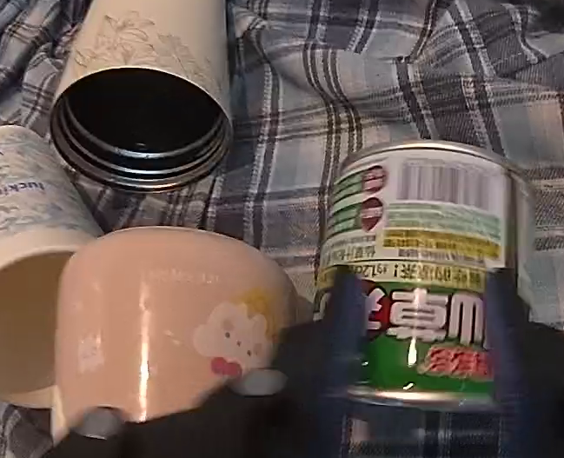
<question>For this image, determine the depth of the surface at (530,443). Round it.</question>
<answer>I'd say 7 centimetres.</answer>
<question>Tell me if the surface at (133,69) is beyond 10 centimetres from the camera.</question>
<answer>yes</answer>
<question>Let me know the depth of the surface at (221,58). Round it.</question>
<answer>The surface at (221,58) sits about 23 centimetres away.</answer>
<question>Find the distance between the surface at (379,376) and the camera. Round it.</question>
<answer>The surface at (379,376) sits about 12 centimetres away.</answer>
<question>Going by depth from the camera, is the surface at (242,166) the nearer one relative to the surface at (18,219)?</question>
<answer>no</answer>
